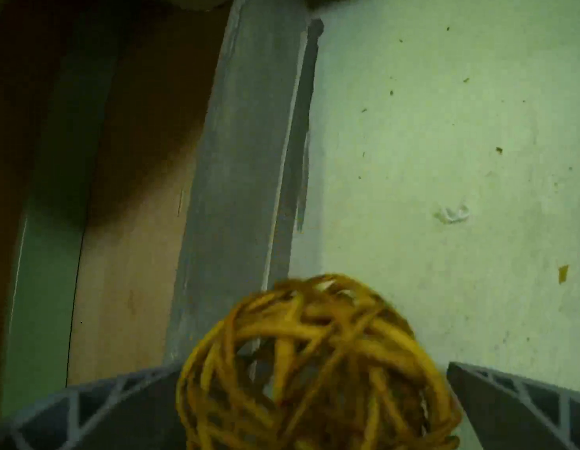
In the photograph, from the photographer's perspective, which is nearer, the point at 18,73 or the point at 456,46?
the point at 456,46

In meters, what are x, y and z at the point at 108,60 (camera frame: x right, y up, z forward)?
(-0.180, 0.164, 0.377)

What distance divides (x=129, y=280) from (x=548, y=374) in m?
0.261

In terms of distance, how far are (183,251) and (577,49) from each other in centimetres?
17.0

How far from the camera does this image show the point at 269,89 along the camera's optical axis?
19.1 centimetres

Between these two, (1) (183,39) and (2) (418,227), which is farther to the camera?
(1) (183,39)

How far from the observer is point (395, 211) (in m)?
0.153

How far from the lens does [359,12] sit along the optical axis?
19.3 centimetres

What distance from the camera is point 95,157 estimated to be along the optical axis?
0.359 metres

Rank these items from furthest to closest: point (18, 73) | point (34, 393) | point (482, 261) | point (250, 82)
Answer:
point (18, 73), point (34, 393), point (250, 82), point (482, 261)

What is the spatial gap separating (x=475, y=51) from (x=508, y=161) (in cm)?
5.1

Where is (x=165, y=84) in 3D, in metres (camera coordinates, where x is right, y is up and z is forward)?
(-0.098, 0.112, 0.306)

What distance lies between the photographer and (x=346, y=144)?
0.583ft

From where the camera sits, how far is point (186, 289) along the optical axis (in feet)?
0.503

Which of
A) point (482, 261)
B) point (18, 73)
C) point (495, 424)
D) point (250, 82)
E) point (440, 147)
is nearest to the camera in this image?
point (495, 424)

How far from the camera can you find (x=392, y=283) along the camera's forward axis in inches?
5.76

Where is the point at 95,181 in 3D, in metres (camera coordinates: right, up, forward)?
(-0.177, 0.041, 0.348)

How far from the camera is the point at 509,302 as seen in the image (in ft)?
0.387

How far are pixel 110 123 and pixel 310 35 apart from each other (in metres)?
0.229

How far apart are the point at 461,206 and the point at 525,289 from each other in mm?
37

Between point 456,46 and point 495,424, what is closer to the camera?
point 495,424

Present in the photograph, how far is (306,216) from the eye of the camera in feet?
0.598

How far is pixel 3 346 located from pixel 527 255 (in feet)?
1.206
